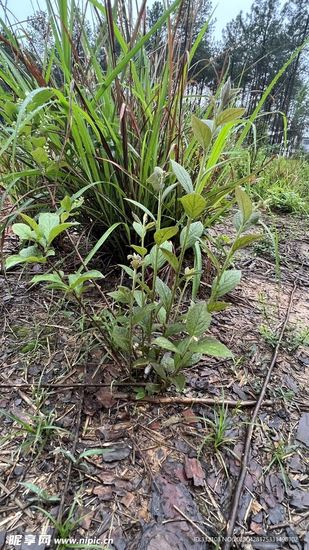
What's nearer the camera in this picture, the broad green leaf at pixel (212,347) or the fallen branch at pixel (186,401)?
The broad green leaf.
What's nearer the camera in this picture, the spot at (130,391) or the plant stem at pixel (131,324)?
The plant stem at pixel (131,324).
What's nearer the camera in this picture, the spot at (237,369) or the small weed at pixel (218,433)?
The small weed at pixel (218,433).
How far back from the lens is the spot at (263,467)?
Approximately 40 cm.
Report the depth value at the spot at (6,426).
Approximately 42 cm.
